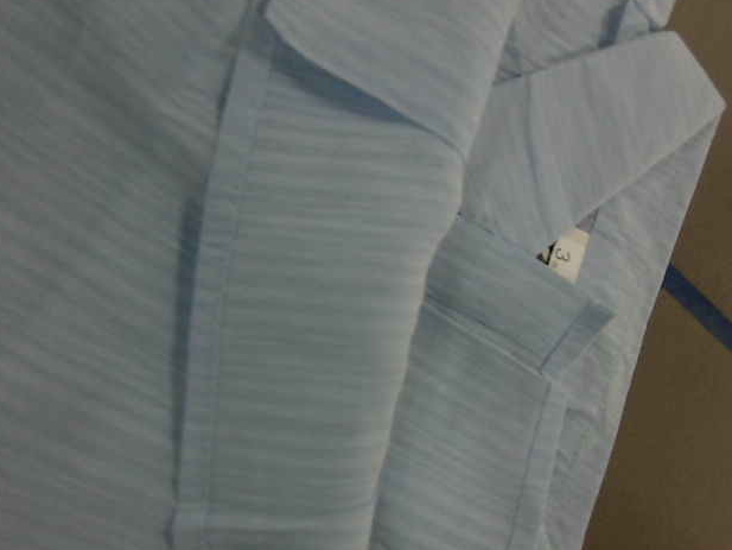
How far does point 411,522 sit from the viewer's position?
0.160m

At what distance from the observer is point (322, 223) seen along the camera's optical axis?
15.1 cm

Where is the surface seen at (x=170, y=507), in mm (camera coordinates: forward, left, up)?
(135, 48, -57)

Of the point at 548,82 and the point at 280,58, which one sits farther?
the point at 548,82

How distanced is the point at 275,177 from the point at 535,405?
111 millimetres

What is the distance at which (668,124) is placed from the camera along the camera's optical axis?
0.681ft

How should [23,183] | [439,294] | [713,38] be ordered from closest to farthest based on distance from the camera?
[23,183], [439,294], [713,38]

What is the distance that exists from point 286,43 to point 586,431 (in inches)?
6.18

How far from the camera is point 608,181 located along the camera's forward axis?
193 millimetres

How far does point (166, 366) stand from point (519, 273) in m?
0.110

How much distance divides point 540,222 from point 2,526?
16.9 cm

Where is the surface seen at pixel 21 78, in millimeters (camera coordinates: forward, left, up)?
(125, 78, 44)

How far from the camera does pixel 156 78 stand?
134 millimetres

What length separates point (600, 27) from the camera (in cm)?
19.9

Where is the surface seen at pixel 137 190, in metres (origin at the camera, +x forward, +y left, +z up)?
(0.133, 0.055, 0.020)

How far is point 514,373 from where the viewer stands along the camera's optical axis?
17.7 cm

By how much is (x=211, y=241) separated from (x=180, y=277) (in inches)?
0.46

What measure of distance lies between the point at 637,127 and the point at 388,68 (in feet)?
0.337

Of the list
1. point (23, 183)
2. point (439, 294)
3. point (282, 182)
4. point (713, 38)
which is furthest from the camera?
point (713, 38)

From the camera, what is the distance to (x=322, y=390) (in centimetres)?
15.0

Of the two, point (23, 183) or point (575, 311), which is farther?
point (575, 311)

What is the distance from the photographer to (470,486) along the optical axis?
16.7cm

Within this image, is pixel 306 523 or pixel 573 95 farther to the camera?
pixel 573 95
